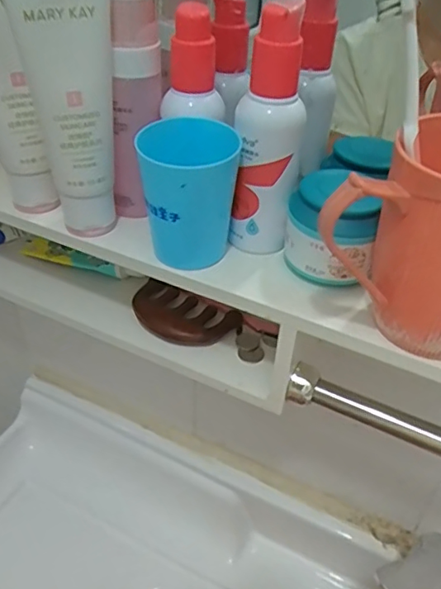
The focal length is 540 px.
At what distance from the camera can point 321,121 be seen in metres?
0.377

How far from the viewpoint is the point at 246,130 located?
327 millimetres

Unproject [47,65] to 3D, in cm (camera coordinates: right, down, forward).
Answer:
(-11.0, -14.5, 33.7)

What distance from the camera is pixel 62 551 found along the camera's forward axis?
611 mm

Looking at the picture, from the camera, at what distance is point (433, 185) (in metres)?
0.238

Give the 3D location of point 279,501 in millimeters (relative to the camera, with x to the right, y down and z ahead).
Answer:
(65, 227, 592)

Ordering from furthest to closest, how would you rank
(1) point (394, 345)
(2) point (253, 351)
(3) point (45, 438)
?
(3) point (45, 438)
(2) point (253, 351)
(1) point (394, 345)

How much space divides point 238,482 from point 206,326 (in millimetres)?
255

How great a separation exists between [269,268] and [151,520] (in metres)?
0.392

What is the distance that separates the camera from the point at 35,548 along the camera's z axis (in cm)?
61.3

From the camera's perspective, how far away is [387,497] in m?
0.535

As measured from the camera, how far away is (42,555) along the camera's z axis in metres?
0.609

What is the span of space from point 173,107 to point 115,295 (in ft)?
0.563

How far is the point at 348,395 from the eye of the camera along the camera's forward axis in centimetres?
37.5

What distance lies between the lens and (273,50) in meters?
0.302

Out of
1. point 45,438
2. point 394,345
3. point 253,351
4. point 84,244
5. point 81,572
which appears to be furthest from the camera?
point 45,438

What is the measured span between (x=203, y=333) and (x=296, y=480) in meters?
0.256

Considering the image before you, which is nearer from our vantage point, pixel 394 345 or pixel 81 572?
pixel 394 345

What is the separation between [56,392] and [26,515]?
0.147m

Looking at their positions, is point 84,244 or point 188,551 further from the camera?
point 188,551

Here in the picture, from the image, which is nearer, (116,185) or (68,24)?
(68,24)

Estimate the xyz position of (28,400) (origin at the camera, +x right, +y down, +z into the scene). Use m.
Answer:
(-0.250, 0.137, 0.696)

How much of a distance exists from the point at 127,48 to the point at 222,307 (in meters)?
0.208
